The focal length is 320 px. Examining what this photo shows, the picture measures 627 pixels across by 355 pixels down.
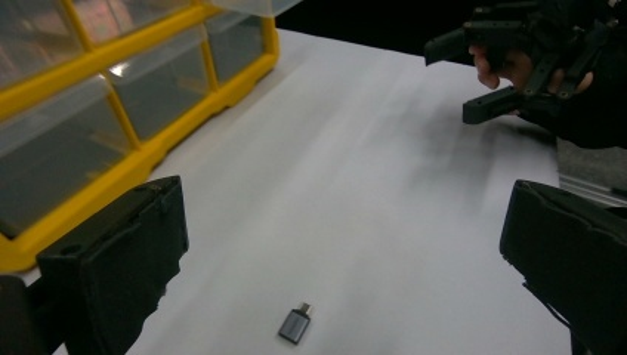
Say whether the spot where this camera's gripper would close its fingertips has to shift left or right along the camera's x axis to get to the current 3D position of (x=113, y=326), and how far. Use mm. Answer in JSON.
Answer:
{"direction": "left", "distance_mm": 48}

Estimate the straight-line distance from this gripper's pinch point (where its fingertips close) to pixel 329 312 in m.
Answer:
0.140

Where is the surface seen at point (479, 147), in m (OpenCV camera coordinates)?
(0.184, -0.034, 0.354)

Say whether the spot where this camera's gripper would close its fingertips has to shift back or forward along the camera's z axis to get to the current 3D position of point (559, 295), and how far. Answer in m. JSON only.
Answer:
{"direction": "back", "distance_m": 0.040}

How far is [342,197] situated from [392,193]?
0.048 metres

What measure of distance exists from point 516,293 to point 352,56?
40.3cm

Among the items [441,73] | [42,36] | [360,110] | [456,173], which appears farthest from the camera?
[441,73]

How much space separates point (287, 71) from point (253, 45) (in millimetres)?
67

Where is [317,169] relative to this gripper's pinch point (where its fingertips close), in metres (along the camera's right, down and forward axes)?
(-0.006, -0.016, 0.213)

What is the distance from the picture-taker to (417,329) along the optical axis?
21.6 cm

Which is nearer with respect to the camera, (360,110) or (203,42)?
(203,42)

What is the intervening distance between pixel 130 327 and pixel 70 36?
24.7 cm

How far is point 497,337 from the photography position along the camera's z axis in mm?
212

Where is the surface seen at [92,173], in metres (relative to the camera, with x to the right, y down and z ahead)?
(-0.189, -0.003, 0.272)

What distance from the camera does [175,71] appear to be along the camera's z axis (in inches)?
12.60

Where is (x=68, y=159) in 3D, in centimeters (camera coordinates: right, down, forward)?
(-19.3, -1.5, 25.1)

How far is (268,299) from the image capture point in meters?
0.229

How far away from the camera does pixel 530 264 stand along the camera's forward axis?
0.265 ft

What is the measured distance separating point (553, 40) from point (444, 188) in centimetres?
14.8

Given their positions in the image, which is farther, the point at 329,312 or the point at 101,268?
the point at 329,312

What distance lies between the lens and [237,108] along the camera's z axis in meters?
0.404

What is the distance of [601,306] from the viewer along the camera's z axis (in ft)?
0.212

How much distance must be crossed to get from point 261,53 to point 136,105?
21.1cm

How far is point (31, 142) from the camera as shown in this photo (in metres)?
0.224

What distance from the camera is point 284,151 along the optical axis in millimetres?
346

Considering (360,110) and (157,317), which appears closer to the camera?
(157,317)

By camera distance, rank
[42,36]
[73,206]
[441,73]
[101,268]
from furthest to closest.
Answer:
[441,73]
[73,206]
[42,36]
[101,268]
